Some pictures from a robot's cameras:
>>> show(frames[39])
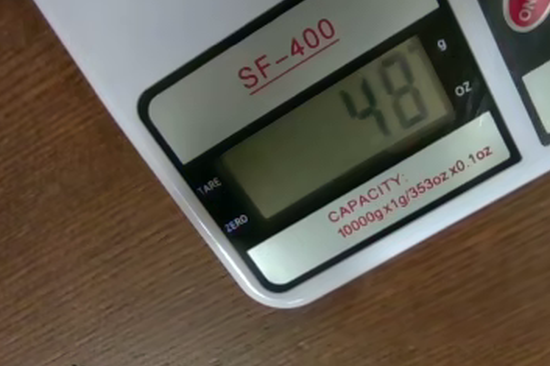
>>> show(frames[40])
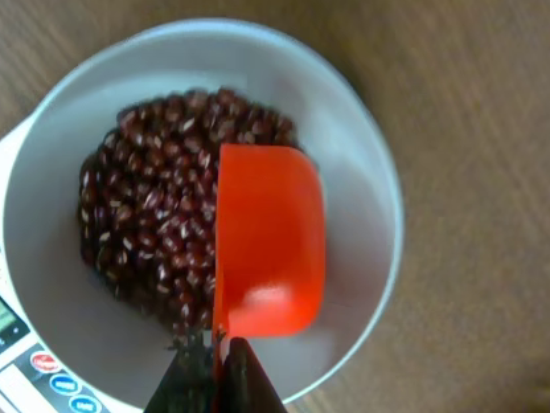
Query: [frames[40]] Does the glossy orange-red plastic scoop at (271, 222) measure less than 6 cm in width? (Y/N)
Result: Y
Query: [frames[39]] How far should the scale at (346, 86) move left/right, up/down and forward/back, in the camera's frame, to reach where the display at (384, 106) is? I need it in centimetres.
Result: right by 0.8 cm; down by 0.4 cm; forward by 0.2 cm
